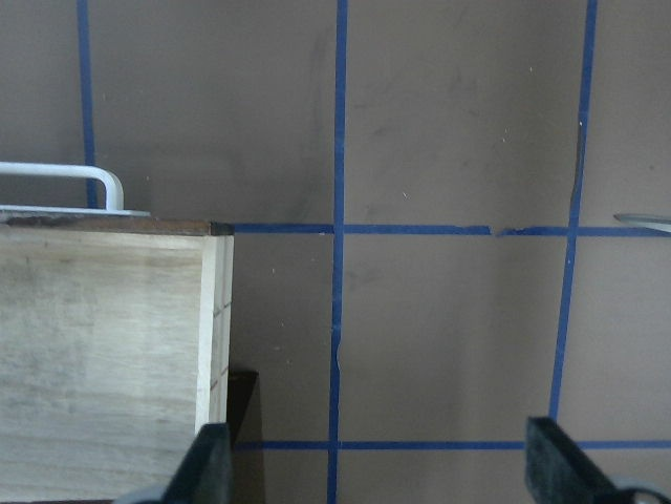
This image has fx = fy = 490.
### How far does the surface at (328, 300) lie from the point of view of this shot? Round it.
Relative to the camera, the surface at (328, 300) sits at a depth of 50 cm.

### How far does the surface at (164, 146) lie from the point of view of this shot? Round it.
The surface at (164, 146) appears at a camera distance of 47 cm.

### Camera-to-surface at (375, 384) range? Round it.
The range from the camera to the surface at (375, 384) is 52 cm.

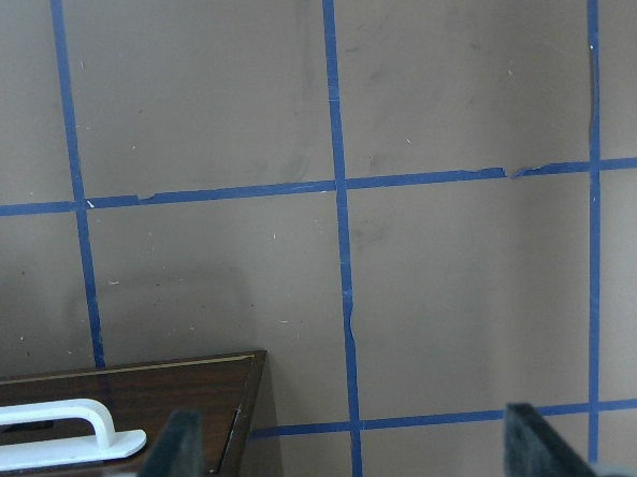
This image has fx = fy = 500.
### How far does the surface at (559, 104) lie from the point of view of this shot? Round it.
Relative to the camera, the surface at (559, 104) sits at a depth of 46 cm.

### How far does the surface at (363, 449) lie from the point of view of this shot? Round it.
The surface at (363, 449) appears at a camera distance of 50 cm.

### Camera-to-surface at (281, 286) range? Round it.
The range from the camera to the surface at (281, 286) is 48 cm.

